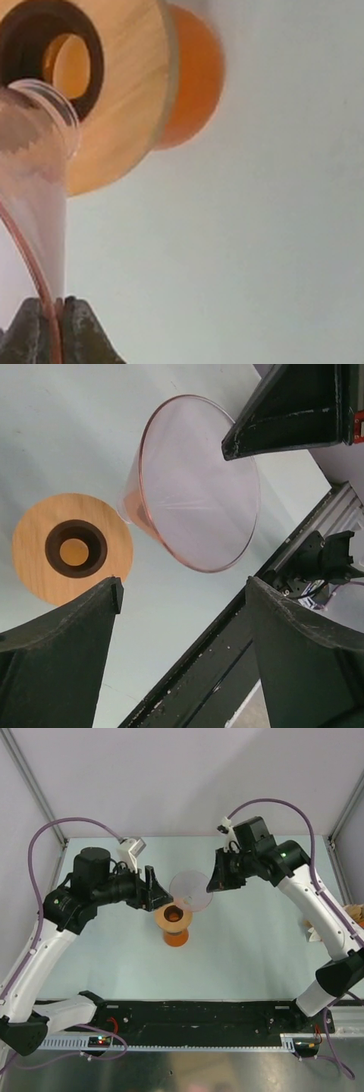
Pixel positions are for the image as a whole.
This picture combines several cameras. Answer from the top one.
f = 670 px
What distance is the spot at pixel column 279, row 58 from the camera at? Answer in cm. Around 40.5 cm.
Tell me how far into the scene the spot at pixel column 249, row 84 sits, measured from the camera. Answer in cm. I'd estimate 41.3 cm.
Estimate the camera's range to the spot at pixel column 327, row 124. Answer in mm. Looks like 401 mm.
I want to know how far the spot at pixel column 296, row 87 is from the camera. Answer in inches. It's roughly 15.9 in from the lens.
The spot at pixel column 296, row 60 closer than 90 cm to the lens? Yes.
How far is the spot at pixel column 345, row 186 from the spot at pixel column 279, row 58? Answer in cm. About 8.2 cm.
